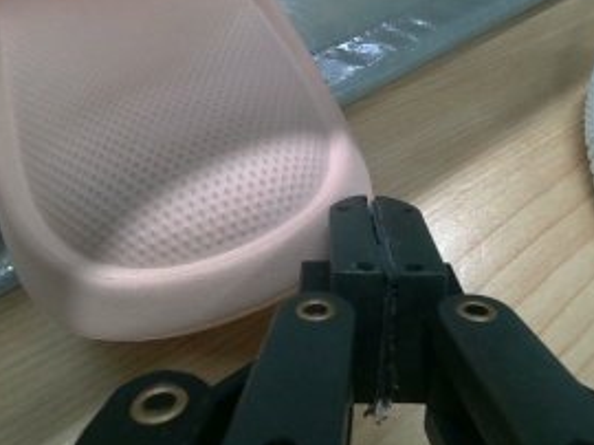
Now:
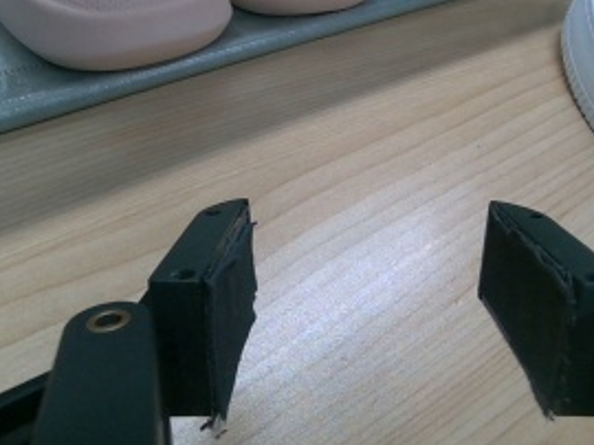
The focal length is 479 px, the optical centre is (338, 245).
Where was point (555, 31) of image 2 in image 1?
[571, 109]
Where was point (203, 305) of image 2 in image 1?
on the gripper
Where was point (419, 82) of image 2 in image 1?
hidden
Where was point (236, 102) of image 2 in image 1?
out of view
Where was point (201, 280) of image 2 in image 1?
on the gripper
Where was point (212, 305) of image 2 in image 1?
on the gripper
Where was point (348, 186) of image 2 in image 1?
out of view
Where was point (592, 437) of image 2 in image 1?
out of view
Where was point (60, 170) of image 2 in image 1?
out of view
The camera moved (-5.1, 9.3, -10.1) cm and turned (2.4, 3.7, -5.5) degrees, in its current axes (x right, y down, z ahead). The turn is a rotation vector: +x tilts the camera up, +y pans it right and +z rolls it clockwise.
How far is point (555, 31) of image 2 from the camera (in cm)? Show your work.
Same point in image 1: (571, 109)
Lens distortion: small
Corrected for the turn = (571, 109) rotated by (-2.4, -3.7, 5.5) degrees = (542, 155)
Parallax in y = 155 - 31 = 124 px
Pixels from centre = 155 - 245 = -90 px
Depth = (focal length × move down - pixels from centre × move ahead) / parallax = (479 × 9.3 - (-90) × (-10.1)) / 124 = (4454.7 - 909) / 124 = 3545.7 / 124 = 28.6 cm
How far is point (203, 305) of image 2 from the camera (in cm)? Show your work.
Same point in image 1: it moves with the camera, so can't triangulate
Estimated depth ≈ 7.4 cm
